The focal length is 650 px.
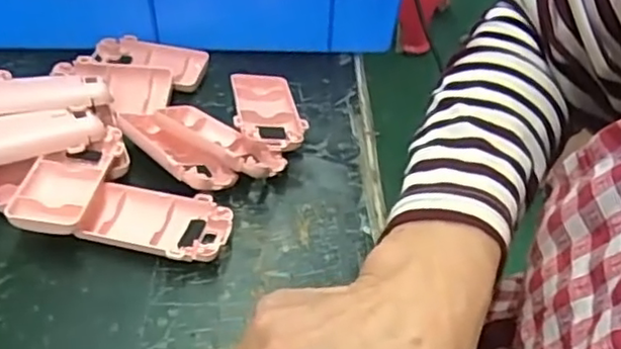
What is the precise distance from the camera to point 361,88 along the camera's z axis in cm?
53.7

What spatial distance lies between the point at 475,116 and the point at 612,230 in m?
0.098

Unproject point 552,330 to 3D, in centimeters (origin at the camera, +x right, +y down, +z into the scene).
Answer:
(9.1, 5.9, 24.7)

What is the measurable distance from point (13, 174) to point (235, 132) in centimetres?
15.3

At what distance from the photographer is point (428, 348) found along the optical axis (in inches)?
9.18

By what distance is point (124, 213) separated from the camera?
0.424 meters

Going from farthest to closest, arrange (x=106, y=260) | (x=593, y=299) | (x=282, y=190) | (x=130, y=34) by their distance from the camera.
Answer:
(x=130, y=34), (x=282, y=190), (x=106, y=260), (x=593, y=299)

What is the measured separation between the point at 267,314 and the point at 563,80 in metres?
0.204

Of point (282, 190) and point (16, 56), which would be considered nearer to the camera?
point (282, 190)

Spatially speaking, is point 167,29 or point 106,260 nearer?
point 106,260

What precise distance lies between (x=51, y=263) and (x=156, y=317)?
0.255 ft

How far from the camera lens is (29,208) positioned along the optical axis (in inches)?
15.23

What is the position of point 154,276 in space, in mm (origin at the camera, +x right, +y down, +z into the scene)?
(-94, 61, 384)

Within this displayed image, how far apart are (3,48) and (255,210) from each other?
0.966 ft

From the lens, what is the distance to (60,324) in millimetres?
358

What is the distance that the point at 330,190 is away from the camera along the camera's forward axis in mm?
446

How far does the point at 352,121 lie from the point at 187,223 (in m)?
0.164

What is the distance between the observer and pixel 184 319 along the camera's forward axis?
364 millimetres

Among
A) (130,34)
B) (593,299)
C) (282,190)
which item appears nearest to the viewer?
(593,299)

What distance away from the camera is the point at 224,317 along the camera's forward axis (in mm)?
366

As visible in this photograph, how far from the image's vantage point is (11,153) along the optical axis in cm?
40.5

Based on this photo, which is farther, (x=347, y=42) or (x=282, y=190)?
(x=347, y=42)

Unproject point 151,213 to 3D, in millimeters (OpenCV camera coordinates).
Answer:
(-105, 26, 420)
